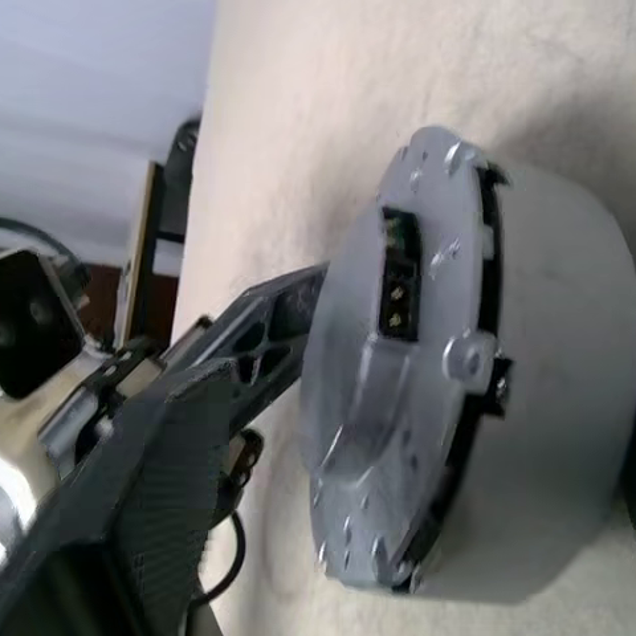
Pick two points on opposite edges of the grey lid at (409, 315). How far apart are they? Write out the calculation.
True size ≈ 8.2 cm
Edges: (343, 580), (454, 135)
Size in the image = √((454 − 343)² + (580 − 135)²) = 459 px
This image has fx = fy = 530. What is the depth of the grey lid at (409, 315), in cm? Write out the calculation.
Distance = focal length × true size ÷ size in the image = 530 × 8.2 ÷ 459 = 9.5 cm
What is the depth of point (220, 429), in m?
0.096
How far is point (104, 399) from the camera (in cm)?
14.9
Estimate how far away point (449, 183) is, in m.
0.086
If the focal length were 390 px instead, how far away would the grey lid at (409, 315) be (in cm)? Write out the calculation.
Distance = focal length × true size ÷ size in the image = 390 × 8.2 ÷ 459 = 7.0 cm
